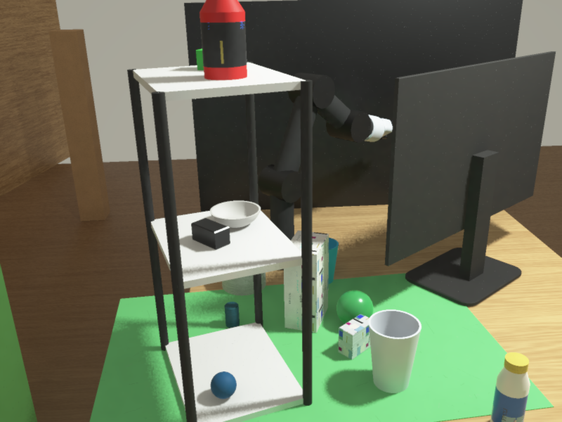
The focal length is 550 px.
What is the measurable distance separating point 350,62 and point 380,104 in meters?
0.144

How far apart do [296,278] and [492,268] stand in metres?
0.493

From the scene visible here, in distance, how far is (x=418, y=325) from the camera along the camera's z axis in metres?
0.835

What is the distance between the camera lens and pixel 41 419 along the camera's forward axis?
6.914 feet

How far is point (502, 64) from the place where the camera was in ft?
3.457

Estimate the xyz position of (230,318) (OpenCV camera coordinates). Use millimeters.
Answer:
(-94, 201, 1015)

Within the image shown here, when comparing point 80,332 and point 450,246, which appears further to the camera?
point 80,332

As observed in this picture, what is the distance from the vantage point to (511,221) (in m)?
1.469

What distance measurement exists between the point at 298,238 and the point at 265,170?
0.251 meters

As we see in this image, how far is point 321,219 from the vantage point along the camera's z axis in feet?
4.972

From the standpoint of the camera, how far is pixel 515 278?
3.836ft

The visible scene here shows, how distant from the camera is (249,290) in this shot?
1.133 m

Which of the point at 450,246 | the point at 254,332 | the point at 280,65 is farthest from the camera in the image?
the point at 280,65

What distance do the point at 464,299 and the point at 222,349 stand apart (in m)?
0.490

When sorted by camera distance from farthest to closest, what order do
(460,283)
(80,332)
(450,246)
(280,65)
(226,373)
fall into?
(80,332) → (280,65) → (450,246) → (460,283) → (226,373)

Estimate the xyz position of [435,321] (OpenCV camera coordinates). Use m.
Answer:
(0.292, 0.208, 1.032)

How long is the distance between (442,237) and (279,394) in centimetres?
46.7

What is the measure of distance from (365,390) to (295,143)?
1.784 ft

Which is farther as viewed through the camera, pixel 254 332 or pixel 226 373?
pixel 254 332

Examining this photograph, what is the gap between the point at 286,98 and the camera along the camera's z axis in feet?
4.839

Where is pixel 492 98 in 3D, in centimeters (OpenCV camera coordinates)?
(41.4, -21.9, 106.4)

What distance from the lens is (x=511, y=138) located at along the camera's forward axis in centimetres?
115.9

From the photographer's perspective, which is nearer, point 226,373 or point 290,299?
point 226,373
